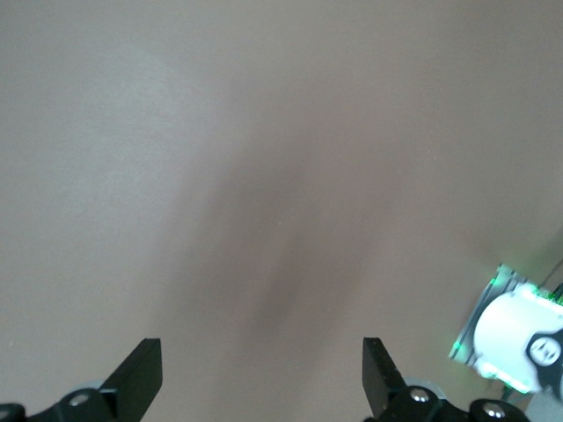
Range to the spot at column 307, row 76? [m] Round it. 0.45m
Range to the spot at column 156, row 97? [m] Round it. 0.40m
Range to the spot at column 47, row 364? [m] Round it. 0.41m
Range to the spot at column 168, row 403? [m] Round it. 0.47m
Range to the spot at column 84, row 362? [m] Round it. 0.42m
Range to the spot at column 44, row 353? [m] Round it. 0.41m
